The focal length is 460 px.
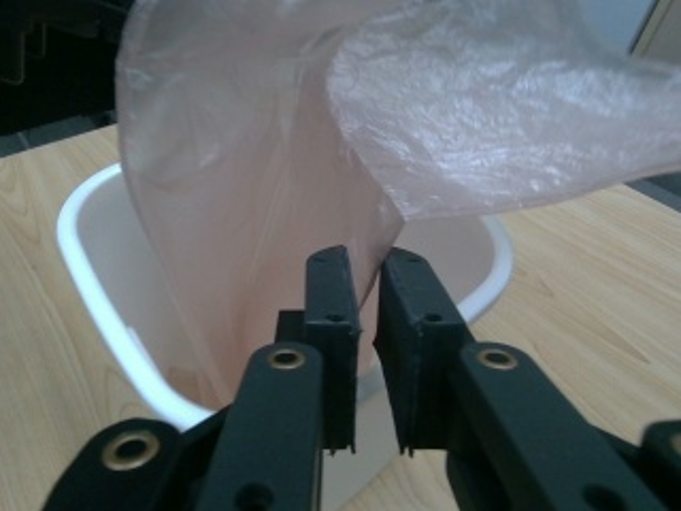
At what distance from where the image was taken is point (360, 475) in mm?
237

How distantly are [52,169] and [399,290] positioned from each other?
0.44m

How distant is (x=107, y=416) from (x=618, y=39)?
153.3 centimetres

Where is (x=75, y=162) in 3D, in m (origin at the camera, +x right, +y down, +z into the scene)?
(-0.249, -0.087, 0.422)

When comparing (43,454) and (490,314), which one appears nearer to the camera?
(43,454)

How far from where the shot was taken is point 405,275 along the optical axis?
0.307ft

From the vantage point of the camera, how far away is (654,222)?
0.42 meters

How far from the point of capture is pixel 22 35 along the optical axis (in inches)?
6.08

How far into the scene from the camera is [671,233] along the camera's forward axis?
1.351 ft

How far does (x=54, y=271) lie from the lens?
1.084 feet

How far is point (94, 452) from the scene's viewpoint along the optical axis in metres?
0.05

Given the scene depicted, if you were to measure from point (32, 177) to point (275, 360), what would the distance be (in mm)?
440

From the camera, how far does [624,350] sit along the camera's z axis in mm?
320

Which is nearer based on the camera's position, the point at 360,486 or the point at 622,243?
the point at 360,486

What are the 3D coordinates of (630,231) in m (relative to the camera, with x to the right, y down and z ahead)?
(0.252, -0.021, 0.410)

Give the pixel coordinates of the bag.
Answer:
[299, 160]

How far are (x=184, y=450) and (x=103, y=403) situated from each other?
251mm

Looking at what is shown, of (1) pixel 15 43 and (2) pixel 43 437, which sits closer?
(1) pixel 15 43
